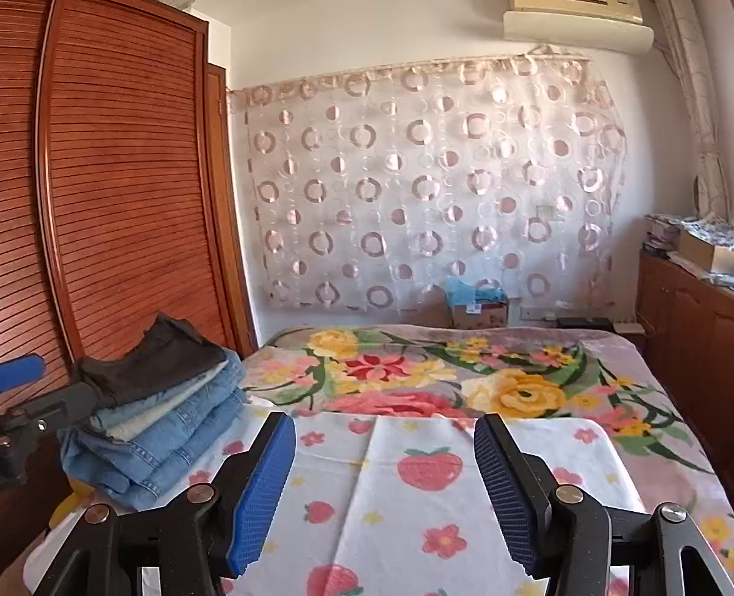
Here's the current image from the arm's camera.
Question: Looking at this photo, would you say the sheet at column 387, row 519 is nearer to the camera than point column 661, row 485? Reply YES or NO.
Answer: YES

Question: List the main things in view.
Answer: Bed, floral bedding, strawberry-print cloth, folded clothes, louvered wardrobe, sheer curtain, air conditioner, wooden cabinet, boxes, grippers

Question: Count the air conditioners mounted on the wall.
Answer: One

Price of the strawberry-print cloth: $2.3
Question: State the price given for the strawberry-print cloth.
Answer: $2.3

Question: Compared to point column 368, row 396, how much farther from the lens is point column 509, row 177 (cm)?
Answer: 76.9cm

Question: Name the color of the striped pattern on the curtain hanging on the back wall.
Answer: It has circles, not stripes; they're pinkish.

